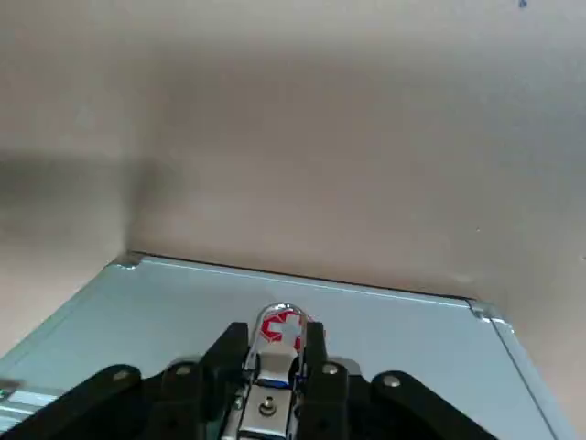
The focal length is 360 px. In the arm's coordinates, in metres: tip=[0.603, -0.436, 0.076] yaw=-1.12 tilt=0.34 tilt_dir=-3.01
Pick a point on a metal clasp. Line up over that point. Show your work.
Metal clasp: pixel (267, 396)
Spot straight below the gripper: (275, 340)
Offset right in the image ≈ 0.001 m
Offset up in the image ≈ -0.004 m
Image right, in the arm's axes = (cos(yaw), sin(yaw)) = (cos(-1.12), sin(-1.12)) = (0.436, -0.900)
Image up, in the arm's axes = (-sin(yaw), cos(yaw)) = (0.900, 0.436)
Move = offset right × image right + offset up × image up = 0.001 × (0.436, -0.900) + (-0.004) × (0.900, 0.436) = (-0.003, -0.003) m
New position = tip + move = (0.603, -0.436) + (-0.003, -0.003) = (0.600, -0.439) m
Distance to move = √((-0.003)² + (-0.003)²) = 0.004 m
Already lined up (within 0.02 m)? 0.004 < 0.02, so yes
